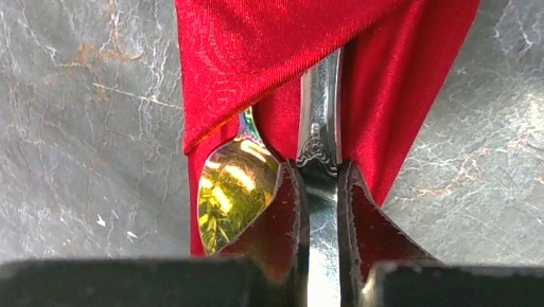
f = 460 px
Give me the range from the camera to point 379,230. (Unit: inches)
Approximately 3.6 in.
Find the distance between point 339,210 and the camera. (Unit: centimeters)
The camera is 10.5 cm from point 339,210.
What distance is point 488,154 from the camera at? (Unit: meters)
0.141 m.
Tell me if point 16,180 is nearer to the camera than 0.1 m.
no
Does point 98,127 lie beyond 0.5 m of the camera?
no
